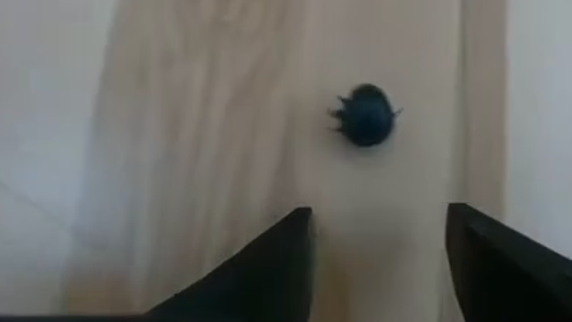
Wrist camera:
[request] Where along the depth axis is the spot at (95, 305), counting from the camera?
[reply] 10.4 centimeters from the camera.
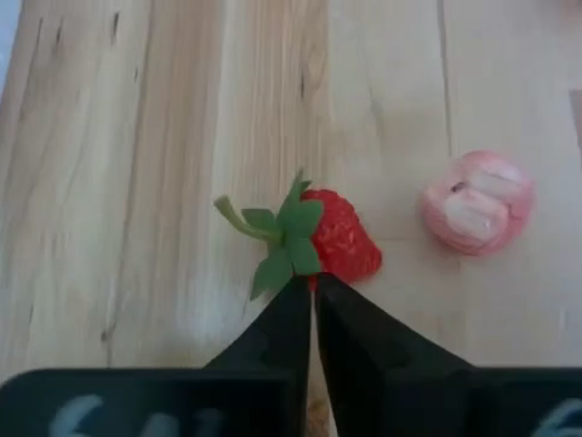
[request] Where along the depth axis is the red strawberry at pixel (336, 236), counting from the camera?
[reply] 12.0 centimeters from the camera.
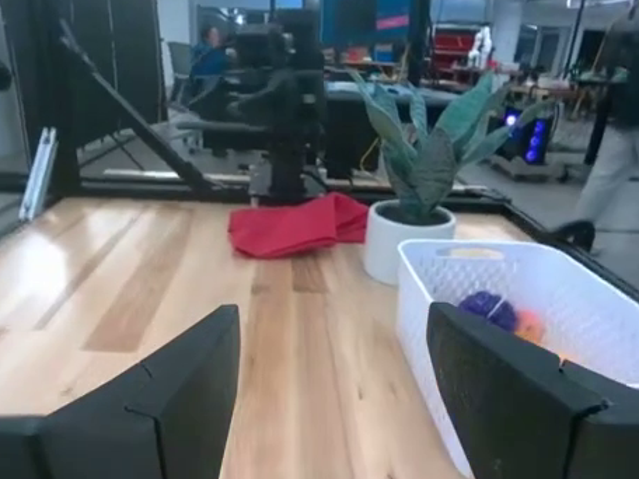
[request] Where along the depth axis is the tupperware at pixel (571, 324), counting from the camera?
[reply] 38.8 centimeters from the camera.
